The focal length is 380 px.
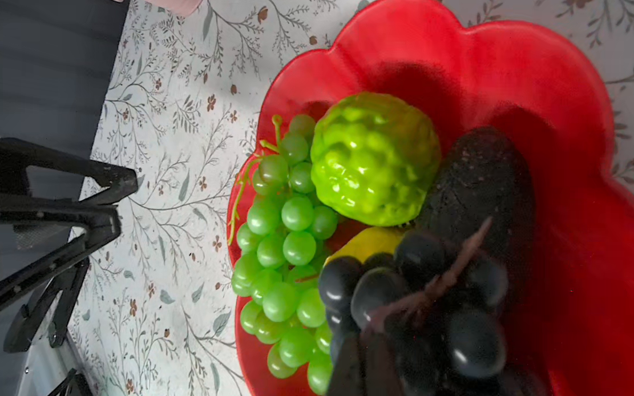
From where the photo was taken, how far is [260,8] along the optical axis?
1.184 feet

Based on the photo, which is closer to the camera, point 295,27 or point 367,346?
point 367,346

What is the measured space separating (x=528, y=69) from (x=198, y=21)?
15.26 inches

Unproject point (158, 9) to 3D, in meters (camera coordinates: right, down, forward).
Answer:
(-0.206, -0.234, 0.509)

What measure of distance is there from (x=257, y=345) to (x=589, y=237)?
209mm

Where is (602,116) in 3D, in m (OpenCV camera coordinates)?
(0.108, -0.028, 0.130)

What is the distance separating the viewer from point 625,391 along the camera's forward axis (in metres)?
0.133

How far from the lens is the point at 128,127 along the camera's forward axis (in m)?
0.549

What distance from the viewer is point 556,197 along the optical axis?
6.66 inches

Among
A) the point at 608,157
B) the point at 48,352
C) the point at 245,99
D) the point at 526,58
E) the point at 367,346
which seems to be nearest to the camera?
the point at 367,346

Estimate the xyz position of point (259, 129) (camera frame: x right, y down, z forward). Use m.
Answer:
(-0.039, -0.046, 0.273)

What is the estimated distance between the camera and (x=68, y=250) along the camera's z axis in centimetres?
21.5

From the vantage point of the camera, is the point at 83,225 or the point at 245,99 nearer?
the point at 83,225

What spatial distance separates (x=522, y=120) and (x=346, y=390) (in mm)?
156

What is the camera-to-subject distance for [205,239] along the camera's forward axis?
40.7cm

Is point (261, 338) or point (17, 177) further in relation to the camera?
point (17, 177)

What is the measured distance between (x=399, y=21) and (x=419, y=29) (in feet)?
0.042

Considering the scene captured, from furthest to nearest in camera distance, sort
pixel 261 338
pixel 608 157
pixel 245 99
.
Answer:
1. pixel 245 99
2. pixel 261 338
3. pixel 608 157

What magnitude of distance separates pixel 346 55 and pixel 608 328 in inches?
7.18

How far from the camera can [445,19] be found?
174 mm

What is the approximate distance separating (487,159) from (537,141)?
35mm

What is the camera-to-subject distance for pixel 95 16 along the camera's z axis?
0.608m

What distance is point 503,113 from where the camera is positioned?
7.37 inches
